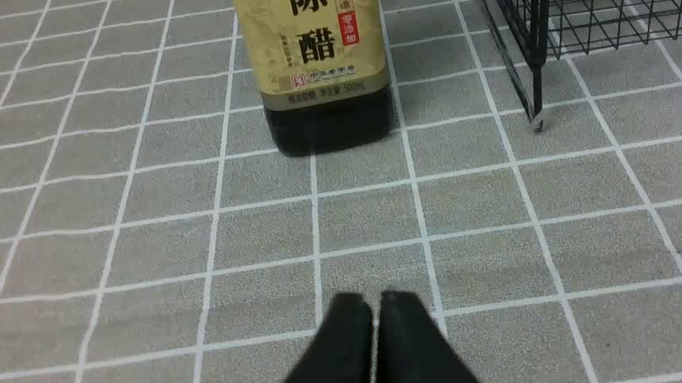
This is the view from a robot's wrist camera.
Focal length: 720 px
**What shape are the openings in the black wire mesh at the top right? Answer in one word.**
Square

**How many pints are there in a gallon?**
There are 8 pints in a gallon.

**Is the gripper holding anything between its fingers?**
No, it's empty.

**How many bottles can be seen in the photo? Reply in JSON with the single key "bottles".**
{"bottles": 1}

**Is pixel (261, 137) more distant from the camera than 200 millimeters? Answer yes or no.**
yes

